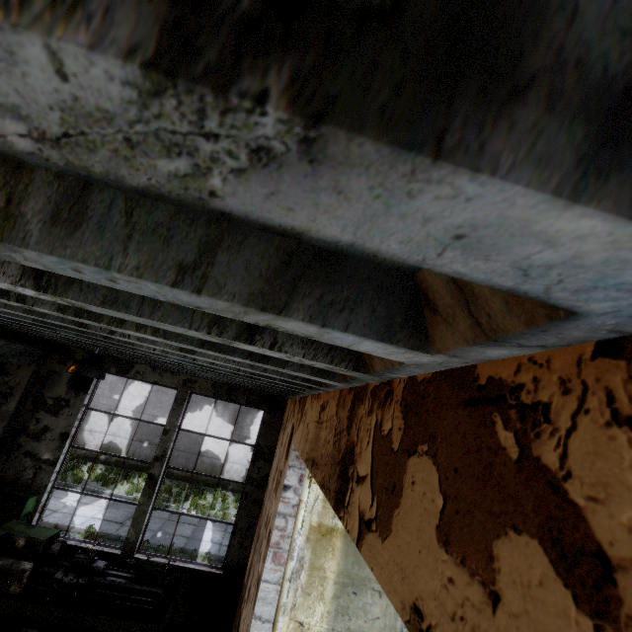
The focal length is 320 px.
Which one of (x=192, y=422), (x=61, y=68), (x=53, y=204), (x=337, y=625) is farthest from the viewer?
(x=192, y=422)

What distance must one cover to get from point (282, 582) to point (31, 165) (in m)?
4.41

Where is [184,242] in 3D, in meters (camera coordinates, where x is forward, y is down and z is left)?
(0.70, -0.16, 0.29)

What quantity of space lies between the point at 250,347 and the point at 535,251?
3.54 ft

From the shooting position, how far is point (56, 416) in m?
6.48

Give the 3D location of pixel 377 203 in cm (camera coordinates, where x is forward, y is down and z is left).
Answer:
(29, -10, -6)

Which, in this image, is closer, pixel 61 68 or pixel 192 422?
pixel 61 68

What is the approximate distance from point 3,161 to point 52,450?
788 cm

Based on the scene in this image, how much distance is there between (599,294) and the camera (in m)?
0.35

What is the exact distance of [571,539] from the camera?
43cm

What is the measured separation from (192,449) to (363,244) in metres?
17.7

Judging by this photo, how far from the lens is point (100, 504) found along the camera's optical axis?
419 inches

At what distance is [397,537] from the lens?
2.88 ft

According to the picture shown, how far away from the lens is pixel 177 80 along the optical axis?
22 cm

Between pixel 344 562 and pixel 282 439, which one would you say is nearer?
pixel 344 562

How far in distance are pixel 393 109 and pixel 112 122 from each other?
0.76 feet

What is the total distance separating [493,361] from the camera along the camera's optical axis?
0.68 metres

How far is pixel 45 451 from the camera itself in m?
6.29

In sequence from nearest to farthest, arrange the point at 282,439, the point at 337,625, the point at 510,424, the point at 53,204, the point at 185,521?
the point at 510,424, the point at 53,204, the point at 337,625, the point at 282,439, the point at 185,521

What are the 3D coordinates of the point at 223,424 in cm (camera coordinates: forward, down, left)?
(1609, 551, 470)

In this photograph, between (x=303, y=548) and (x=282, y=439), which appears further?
(x=282, y=439)

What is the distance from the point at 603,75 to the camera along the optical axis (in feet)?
0.77

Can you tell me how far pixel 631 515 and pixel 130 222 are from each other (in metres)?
0.94
